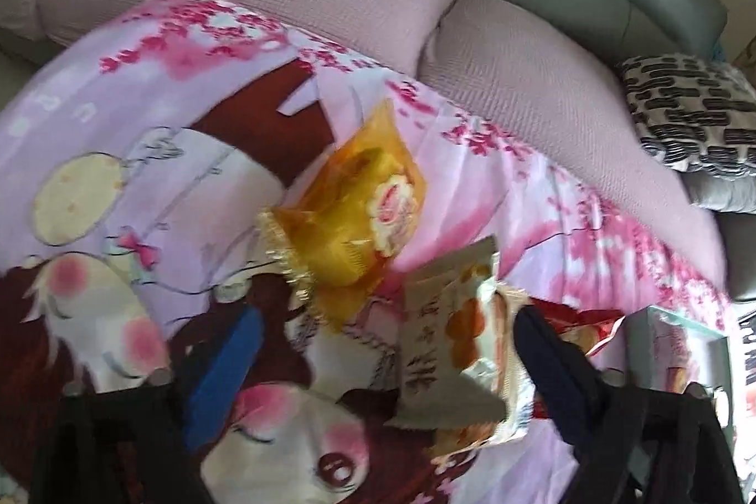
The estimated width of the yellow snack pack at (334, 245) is 5.5 centimeters.
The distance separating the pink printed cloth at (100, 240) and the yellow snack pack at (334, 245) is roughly 12.4 centimeters.
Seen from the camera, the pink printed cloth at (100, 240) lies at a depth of 12.9 centimeters.
